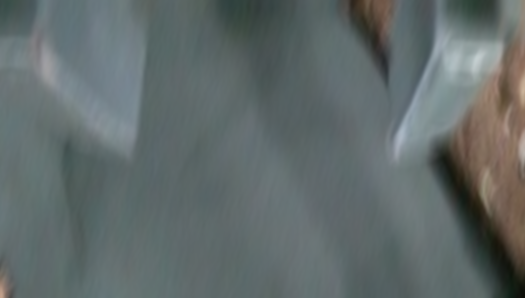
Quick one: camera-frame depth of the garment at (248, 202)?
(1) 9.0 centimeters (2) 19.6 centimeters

2

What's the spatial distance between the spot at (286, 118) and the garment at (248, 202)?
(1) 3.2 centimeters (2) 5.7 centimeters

1

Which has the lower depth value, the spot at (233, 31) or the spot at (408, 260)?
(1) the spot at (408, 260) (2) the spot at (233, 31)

2

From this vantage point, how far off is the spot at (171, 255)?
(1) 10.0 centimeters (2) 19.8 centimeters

2

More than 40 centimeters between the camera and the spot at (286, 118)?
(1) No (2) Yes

1

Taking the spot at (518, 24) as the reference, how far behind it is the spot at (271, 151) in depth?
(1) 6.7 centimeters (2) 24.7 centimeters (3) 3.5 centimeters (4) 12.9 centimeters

4

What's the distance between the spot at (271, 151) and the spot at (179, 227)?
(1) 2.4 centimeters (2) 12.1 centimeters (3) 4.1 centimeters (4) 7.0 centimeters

3

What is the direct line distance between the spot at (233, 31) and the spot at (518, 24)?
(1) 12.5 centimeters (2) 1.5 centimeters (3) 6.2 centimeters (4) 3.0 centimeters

1

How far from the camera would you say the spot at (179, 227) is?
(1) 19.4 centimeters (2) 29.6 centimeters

1

